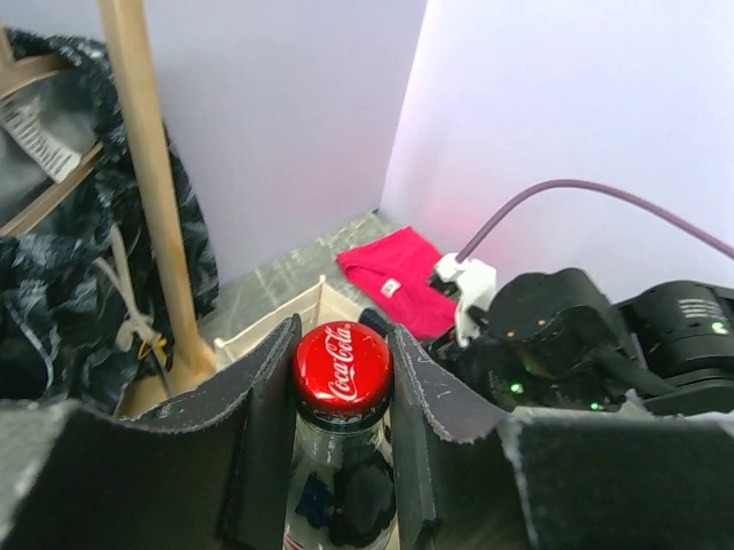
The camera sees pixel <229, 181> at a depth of 69.7 centimetres.
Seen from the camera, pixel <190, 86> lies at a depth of 55.7 centimetres.
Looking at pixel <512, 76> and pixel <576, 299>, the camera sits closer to pixel <576, 299>.
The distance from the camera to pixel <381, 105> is 85.7 centimetres.
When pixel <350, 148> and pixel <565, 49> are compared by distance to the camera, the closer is pixel <565, 49>.
